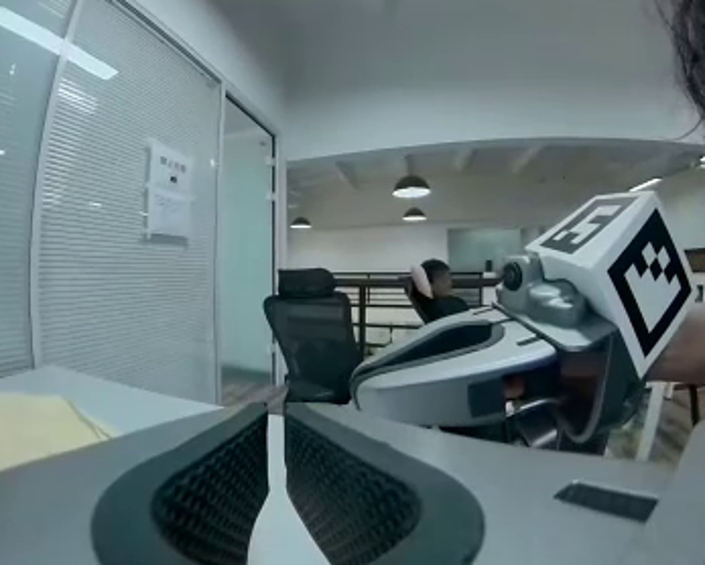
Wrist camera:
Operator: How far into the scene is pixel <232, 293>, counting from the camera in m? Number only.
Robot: 1.92
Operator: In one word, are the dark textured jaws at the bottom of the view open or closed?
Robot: Closed
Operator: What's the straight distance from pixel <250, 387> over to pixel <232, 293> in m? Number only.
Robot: 0.82
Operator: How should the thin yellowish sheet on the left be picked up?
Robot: Pinch it gently by an edge so it doesn't crease or tear.
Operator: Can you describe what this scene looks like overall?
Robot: This is an indoor office-like space with a glass partition with blinds on the left and dome-shaped lamps hanging from the ceiling. A black mesh office chair stands near a railing, and a person is seated further back. On the right is a grey and white device with a black-and-white patterned cube on it.
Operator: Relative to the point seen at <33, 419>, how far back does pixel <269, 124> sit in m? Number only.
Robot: 1.92
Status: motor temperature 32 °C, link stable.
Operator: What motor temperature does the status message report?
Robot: 32 °C
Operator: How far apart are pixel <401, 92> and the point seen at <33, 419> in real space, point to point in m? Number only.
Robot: 2.97
